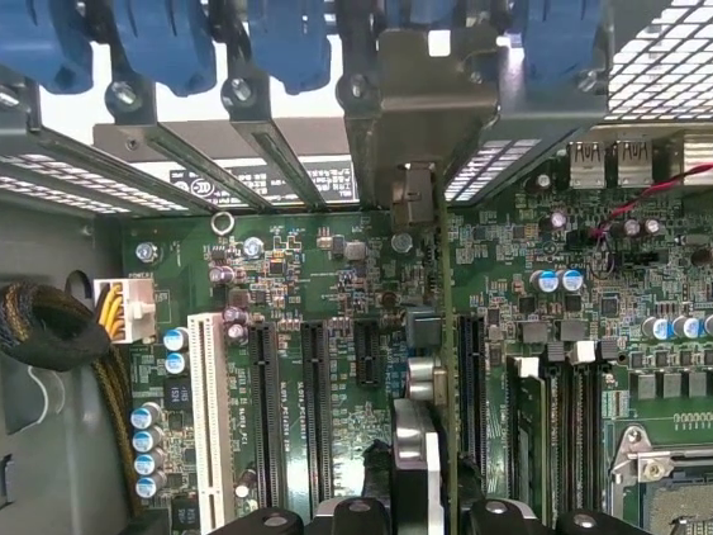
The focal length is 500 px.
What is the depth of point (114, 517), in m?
0.191
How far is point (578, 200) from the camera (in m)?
0.196
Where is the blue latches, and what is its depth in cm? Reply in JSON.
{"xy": [290, 38], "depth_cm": 7.6}
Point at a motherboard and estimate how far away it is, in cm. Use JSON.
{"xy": [300, 268], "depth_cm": 19.7}
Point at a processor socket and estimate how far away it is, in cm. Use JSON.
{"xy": [707, 493], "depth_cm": 20.4}
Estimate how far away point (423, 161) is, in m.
0.124
